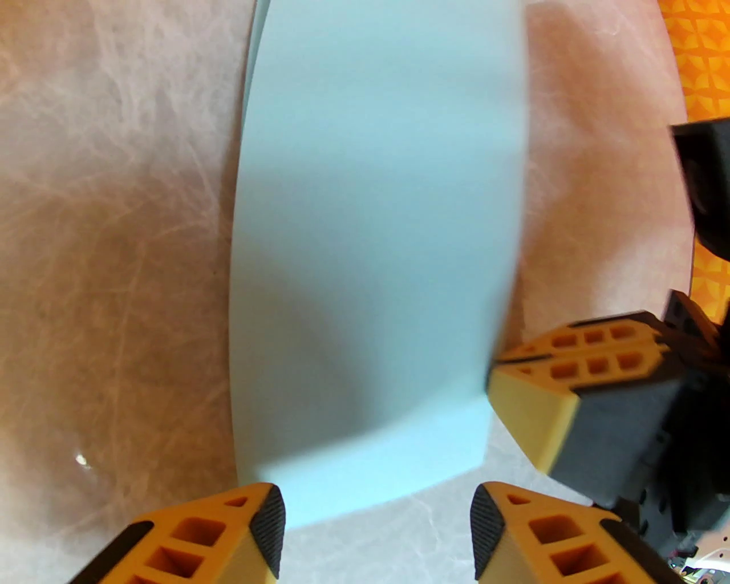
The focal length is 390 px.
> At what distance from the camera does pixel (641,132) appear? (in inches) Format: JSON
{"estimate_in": 7.8}
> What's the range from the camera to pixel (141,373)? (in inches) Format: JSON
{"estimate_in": 2.9}
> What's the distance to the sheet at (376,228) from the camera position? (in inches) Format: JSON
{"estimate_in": 3.9}
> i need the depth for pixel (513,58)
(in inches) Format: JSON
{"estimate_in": 4.5}
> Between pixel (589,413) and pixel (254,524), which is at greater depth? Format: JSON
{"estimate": "pixel (589,413)"}
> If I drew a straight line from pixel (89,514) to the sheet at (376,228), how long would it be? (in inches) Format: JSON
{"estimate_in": 4.4}
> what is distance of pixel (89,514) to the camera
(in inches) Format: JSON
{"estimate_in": 2.7}
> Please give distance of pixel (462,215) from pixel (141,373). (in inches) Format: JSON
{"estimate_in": 3.9}
